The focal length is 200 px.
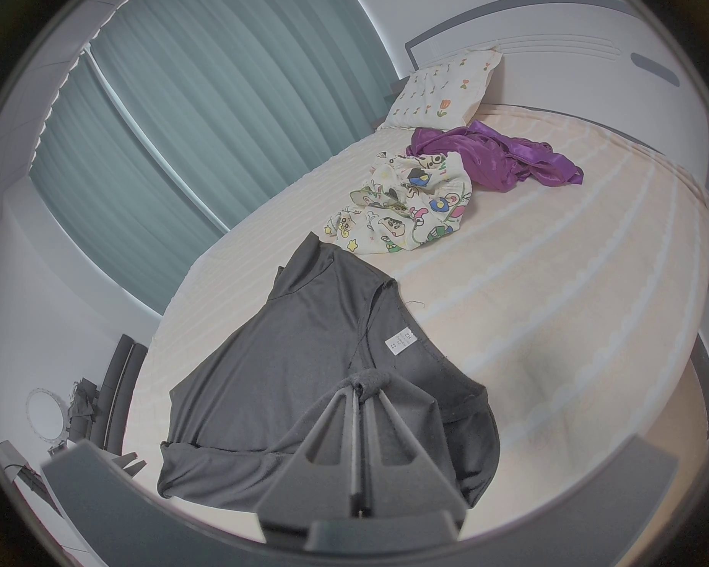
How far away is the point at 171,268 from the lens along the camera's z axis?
1.516m

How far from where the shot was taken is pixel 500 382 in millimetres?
145

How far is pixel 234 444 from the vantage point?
0.211 m

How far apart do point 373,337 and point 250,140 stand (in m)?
1.588

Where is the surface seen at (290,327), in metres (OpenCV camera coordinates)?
(-0.104, 0.071, 0.311)

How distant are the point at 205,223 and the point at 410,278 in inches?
71.30

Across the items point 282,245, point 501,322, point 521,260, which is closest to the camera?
point 501,322

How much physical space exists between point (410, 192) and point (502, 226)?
149 millimetres

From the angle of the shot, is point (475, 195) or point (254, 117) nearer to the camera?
point (475, 195)

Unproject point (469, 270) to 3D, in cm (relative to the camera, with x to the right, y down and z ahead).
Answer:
(14.7, -1.7, 23.2)

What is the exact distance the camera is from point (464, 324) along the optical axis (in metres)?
0.196

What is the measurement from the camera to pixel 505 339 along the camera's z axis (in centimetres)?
16.5

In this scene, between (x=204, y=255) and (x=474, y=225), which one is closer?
(x=474, y=225)

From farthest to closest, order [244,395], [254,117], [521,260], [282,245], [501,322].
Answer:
1. [254,117]
2. [282,245]
3. [244,395]
4. [521,260]
5. [501,322]

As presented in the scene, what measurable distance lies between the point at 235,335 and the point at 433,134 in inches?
22.75

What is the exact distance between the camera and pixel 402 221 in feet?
1.036

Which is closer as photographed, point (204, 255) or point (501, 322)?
point (501, 322)

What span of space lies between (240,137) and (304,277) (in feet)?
4.701

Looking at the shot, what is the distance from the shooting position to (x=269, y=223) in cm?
76.8

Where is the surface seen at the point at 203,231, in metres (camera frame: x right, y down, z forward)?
(-1.298, -0.455, 1.425)

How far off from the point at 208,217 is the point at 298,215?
128.0 cm

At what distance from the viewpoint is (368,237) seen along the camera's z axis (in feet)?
1.098

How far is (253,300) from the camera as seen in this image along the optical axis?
43.5 cm
